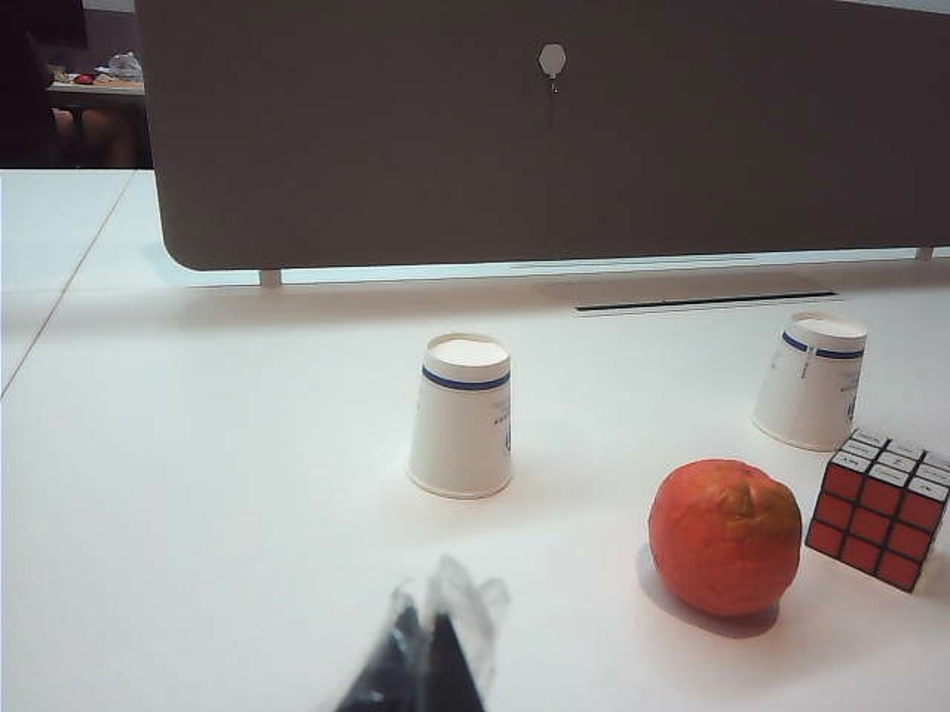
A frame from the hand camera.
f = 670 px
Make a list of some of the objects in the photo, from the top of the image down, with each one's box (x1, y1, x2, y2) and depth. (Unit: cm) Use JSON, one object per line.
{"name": "dark gray divider panel", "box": [138, 0, 950, 268], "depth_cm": 68.4}
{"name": "white paper cup", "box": [753, 312, 867, 451], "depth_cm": 49.1}
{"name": "white paper cup", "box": [407, 334, 511, 498], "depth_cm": 40.5}
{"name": "rubik's cube", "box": [806, 430, 950, 592], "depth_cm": 36.2}
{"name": "orange fruit", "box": [649, 460, 802, 616], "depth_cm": 31.4}

